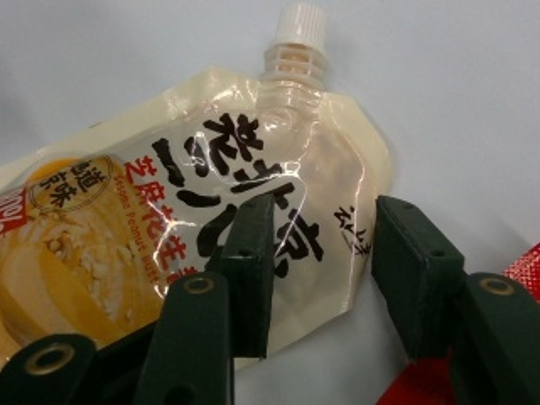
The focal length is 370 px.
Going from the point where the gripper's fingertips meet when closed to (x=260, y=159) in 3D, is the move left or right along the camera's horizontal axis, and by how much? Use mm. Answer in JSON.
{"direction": "left", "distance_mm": 19}

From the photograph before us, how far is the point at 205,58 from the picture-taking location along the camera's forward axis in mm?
146

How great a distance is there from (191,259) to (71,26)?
124 millimetres

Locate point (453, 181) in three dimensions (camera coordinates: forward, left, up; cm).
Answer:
(11.6, -6.0, 0.7)

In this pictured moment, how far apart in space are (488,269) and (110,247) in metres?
0.109

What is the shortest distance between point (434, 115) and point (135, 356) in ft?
0.381

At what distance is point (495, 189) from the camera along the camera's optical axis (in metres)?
0.113

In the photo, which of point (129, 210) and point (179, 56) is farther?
point (179, 56)

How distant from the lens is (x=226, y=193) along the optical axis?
0.379 ft

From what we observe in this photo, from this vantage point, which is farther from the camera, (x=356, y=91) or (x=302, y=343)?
(x=356, y=91)

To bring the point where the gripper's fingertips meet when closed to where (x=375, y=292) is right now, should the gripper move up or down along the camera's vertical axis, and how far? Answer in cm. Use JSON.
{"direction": "down", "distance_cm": 2.0}

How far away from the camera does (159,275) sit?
10.2cm

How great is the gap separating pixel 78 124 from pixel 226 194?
0.070 metres

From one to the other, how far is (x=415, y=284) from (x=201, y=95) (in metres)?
0.095

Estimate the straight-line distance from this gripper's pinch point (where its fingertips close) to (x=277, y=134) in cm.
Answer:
3.3

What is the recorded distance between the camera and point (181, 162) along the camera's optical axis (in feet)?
0.396

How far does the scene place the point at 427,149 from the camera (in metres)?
0.121

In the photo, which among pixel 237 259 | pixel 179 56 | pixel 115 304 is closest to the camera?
pixel 237 259

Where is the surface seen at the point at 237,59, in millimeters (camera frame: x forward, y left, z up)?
(144, 13, 56)

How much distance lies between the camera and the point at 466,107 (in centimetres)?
12.5

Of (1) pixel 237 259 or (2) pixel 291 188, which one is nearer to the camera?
(1) pixel 237 259

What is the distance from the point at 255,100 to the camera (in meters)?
0.124

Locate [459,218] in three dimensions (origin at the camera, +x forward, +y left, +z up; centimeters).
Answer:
(11.1, -6.0, -0.5)

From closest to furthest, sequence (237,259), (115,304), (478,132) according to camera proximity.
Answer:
(237,259), (115,304), (478,132)

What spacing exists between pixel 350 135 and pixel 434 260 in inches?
2.41

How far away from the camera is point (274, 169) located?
0.118 m

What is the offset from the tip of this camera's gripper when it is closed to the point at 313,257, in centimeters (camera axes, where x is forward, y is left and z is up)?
(-0.5, 0.3, -1.0)
